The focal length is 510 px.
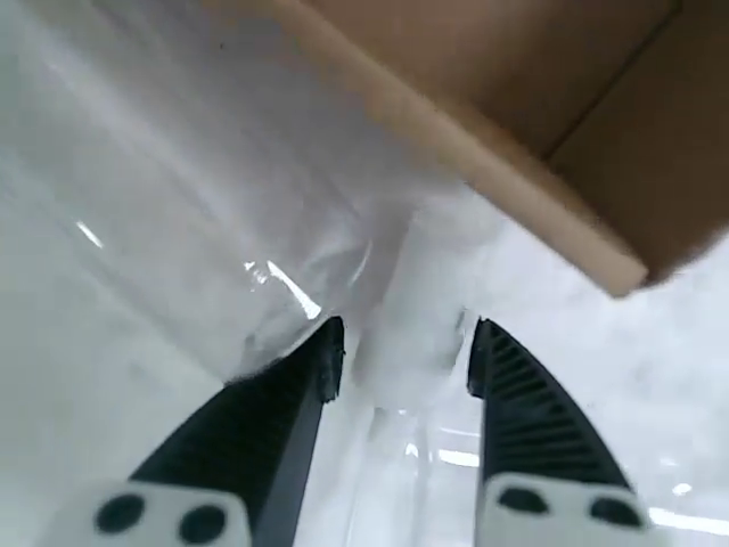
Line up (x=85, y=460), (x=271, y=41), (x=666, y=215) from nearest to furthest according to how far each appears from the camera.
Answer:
(x=666, y=215)
(x=271, y=41)
(x=85, y=460)

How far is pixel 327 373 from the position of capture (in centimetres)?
12.1

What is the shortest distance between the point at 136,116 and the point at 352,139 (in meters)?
0.050

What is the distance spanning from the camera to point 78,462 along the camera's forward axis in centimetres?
16.0

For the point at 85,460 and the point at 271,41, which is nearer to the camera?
the point at 271,41

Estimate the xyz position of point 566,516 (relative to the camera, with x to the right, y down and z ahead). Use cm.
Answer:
(2.7, 3.5, 7.4)

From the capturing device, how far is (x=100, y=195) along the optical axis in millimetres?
126

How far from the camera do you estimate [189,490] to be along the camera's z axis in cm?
7.6

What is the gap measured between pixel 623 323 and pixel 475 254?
4.3cm

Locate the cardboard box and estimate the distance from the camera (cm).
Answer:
(513, 193), 6.9 cm

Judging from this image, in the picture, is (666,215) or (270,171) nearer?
(666,215)

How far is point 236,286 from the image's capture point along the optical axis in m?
0.134

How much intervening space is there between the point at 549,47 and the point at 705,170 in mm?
51

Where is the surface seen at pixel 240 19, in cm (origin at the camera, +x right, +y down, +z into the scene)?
(-2.9, -5.4, 11.0)

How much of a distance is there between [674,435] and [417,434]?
73 millimetres

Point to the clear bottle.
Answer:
[204,193]

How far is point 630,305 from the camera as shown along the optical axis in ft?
0.433

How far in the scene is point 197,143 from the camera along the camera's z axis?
0.394 ft

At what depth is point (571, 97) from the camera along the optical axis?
0.115 m
